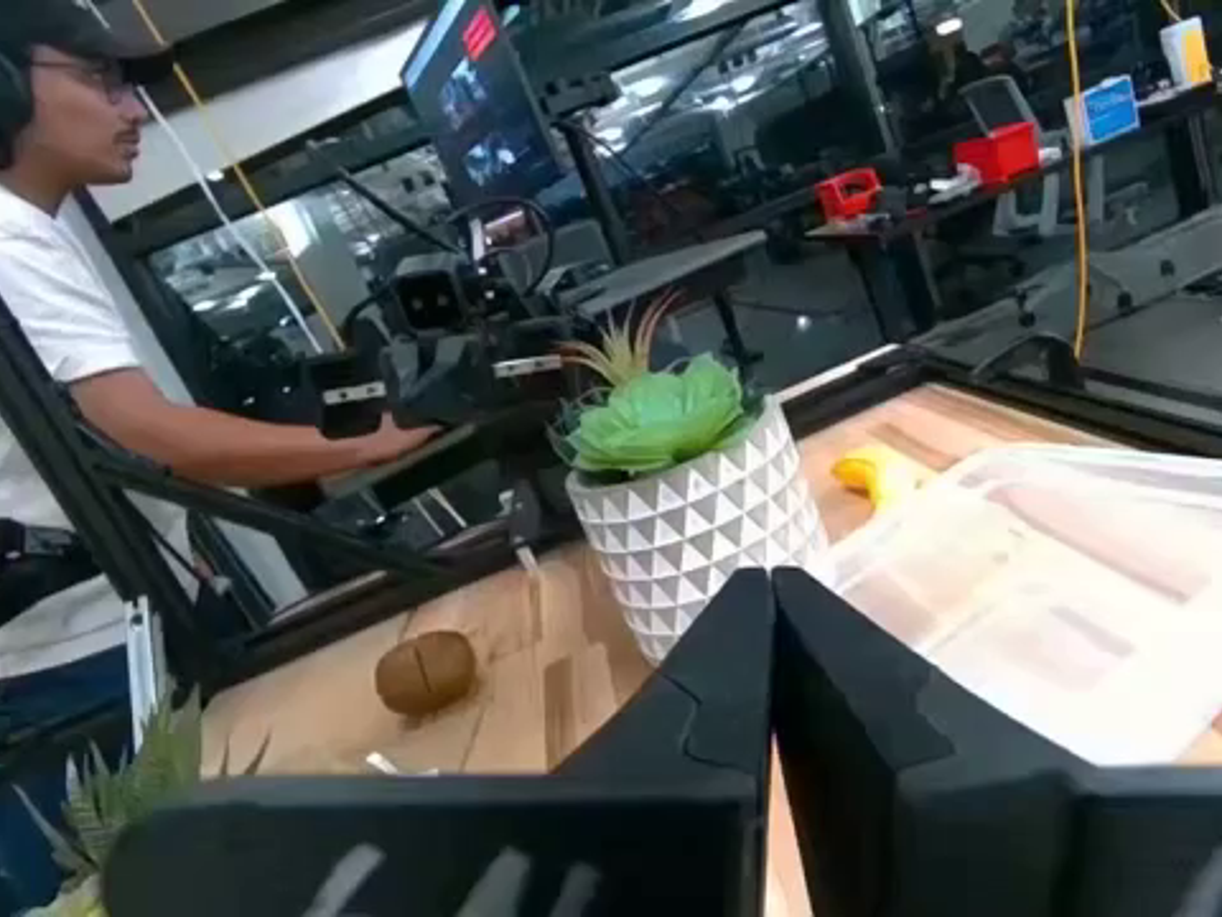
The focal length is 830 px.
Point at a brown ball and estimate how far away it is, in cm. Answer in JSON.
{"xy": [431, 666], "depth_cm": 53.3}
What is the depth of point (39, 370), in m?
0.655
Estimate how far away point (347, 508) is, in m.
1.091
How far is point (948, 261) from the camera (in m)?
3.886
